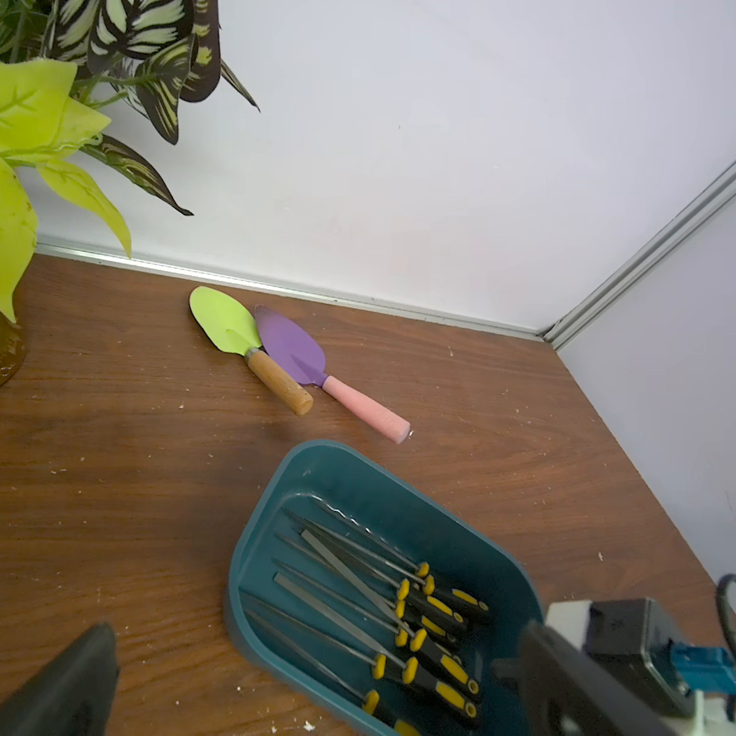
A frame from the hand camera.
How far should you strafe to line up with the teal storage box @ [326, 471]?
Right 0.5 inches.
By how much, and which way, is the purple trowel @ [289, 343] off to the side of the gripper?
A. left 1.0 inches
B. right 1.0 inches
A
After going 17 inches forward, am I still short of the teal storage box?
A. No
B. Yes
A
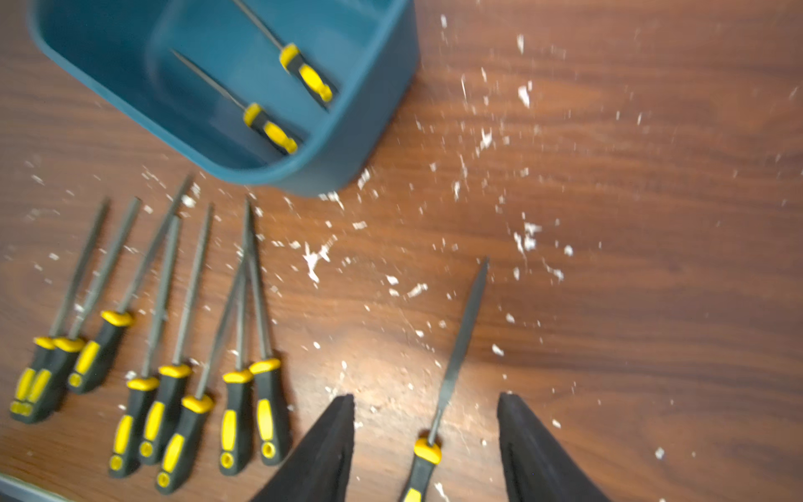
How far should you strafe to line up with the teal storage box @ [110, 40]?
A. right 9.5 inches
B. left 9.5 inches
B
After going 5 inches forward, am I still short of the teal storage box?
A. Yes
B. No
A
